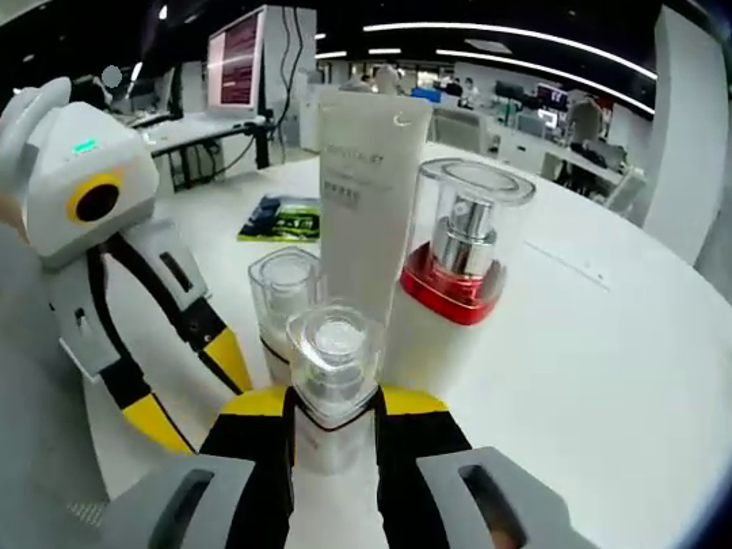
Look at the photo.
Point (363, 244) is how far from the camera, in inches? 5.1 inches
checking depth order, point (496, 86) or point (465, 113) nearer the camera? point (465, 113)
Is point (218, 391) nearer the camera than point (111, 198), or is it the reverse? point (111, 198)
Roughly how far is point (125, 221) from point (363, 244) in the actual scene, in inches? 4.9 inches
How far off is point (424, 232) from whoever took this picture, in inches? 4.1 inches
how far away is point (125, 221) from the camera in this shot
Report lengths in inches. 4.2 inches
